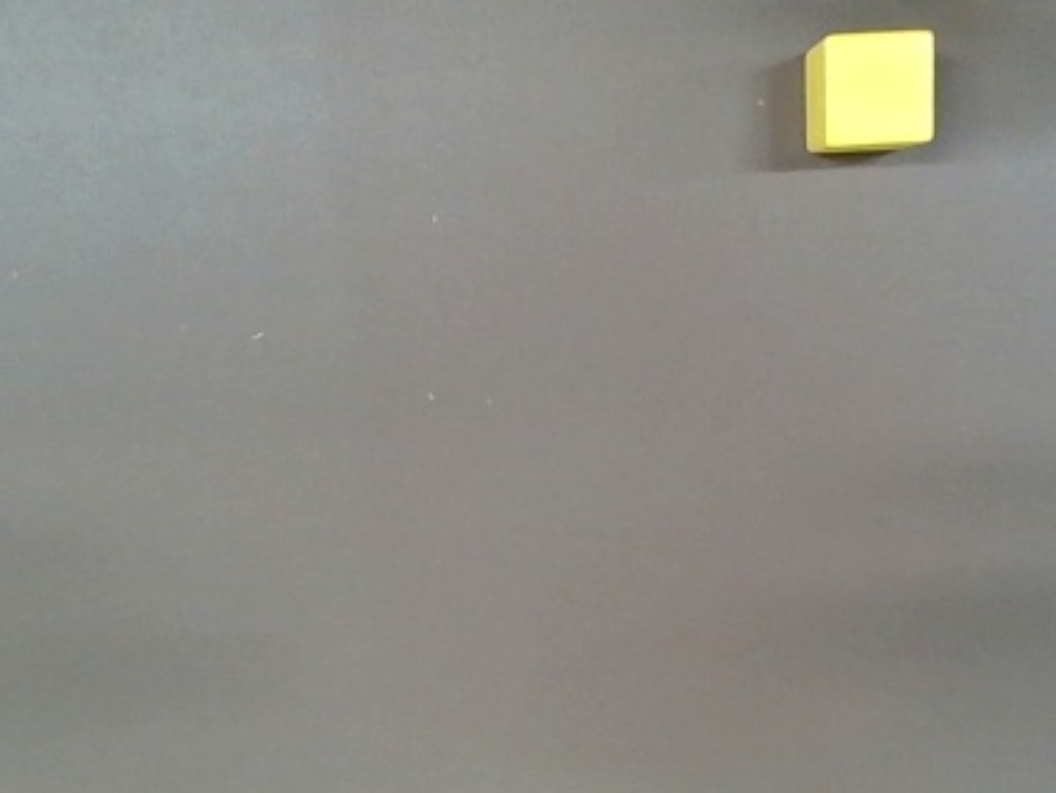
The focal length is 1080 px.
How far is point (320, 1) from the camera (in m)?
0.528
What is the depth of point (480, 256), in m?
0.552
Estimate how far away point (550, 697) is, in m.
0.600
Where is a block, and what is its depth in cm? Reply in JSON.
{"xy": [871, 90], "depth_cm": 48.6}
